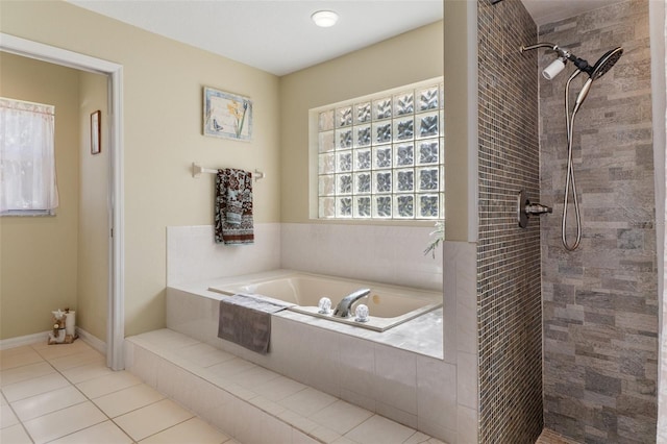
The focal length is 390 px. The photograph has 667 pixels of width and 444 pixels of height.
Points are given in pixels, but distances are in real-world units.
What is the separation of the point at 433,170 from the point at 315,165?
122 centimetres

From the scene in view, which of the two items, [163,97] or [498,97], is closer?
[498,97]

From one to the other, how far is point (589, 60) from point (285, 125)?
260 cm

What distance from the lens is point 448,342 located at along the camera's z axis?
1518mm

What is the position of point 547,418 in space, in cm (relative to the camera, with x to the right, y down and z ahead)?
(115, 106, 208)

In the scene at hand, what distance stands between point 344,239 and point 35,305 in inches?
108

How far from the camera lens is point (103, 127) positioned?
309cm

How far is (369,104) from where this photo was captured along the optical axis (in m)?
3.26

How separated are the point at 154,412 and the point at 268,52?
9.12ft

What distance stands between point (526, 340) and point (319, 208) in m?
2.20

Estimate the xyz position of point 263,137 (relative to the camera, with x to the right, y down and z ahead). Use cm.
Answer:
(-68, -82, 372)

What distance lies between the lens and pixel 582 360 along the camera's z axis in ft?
6.44

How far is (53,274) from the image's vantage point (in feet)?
11.3

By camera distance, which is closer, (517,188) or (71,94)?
(517,188)

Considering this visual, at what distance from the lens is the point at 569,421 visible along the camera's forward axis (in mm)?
1997

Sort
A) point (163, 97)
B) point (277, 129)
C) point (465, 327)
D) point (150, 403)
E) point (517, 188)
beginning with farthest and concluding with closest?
point (277, 129), point (163, 97), point (150, 403), point (517, 188), point (465, 327)

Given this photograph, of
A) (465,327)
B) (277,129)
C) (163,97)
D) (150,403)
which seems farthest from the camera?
(277,129)

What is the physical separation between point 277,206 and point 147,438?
2.33 meters

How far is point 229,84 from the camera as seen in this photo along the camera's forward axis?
3445 millimetres

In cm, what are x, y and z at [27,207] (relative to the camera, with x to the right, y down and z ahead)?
(-258, -12, 326)

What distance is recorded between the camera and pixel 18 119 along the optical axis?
3197 mm

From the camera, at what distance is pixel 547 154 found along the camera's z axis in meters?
2.09

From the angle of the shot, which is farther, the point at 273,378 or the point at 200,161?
the point at 200,161
